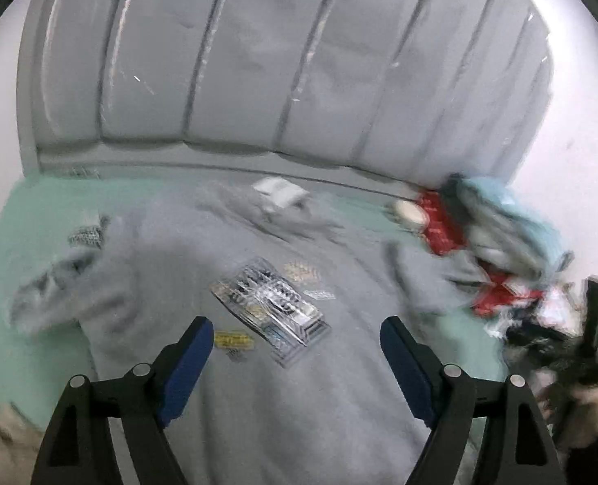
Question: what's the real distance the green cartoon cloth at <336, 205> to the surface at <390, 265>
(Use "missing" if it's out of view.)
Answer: missing

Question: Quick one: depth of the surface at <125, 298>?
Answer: The depth is 0.246m.

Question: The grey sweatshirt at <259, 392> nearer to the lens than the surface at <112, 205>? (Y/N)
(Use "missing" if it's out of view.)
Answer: Y

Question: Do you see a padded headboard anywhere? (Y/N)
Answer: Y

